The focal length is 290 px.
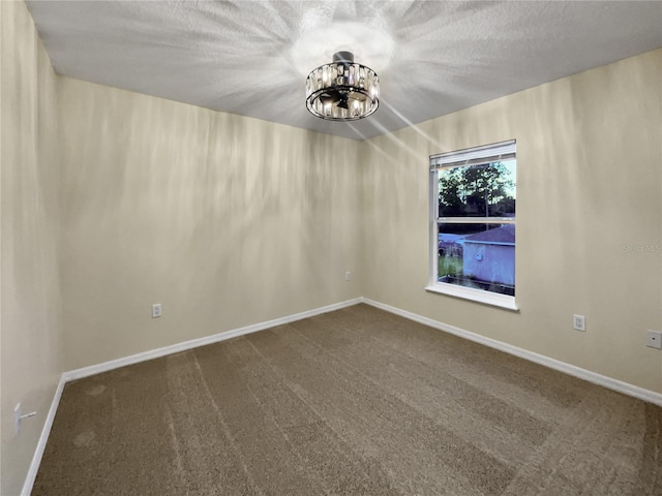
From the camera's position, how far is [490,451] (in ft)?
5.13

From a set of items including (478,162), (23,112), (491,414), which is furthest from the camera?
(478,162)

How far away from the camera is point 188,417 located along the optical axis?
6.03 feet

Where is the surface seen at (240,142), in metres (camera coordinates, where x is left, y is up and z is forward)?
(0.96, 1.13, 3.04)

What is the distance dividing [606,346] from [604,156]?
4.64ft

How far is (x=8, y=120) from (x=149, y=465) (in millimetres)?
1774

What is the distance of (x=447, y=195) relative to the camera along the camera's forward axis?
10.8 feet

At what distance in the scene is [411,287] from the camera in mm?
3562

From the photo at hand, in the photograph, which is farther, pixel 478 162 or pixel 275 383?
pixel 478 162

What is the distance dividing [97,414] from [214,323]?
1.19 meters

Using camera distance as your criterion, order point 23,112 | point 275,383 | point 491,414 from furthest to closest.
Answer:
1. point 275,383
2. point 491,414
3. point 23,112

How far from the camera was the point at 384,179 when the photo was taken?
381cm

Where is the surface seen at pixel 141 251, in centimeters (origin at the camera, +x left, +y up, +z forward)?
(168, -3, 253)

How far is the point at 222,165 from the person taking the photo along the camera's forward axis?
293 cm

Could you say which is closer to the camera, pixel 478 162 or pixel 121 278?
pixel 121 278

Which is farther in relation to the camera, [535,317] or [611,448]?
[535,317]

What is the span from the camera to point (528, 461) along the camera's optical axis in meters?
1.49

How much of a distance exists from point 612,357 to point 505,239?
120cm

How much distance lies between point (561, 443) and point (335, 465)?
4.20ft

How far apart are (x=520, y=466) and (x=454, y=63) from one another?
251cm

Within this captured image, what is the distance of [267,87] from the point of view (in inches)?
93.5

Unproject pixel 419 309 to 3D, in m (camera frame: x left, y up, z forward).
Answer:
(-1.08, -0.75, 3.48)

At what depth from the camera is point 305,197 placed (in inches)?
141
